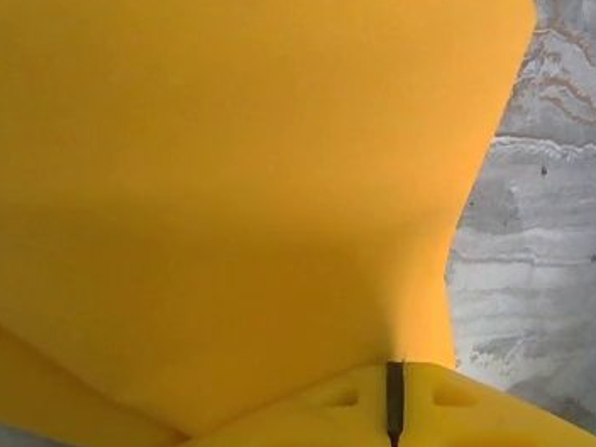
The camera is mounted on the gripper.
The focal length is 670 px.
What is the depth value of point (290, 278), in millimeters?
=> Seen from the camera, point (290, 278) lies at a depth of 79 mm.
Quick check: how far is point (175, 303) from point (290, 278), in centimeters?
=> A string stretched from point (175, 303) to point (290, 278) would measure 1.5 cm.
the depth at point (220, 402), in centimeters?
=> Point (220, 402) appears at a camera distance of 7.7 cm.
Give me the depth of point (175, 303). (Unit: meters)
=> Point (175, 303) has a depth from the camera of 0.070 m.
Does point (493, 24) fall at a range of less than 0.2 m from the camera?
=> Yes.
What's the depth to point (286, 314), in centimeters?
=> Looking through the camera, point (286, 314) is about 8.0 cm away.
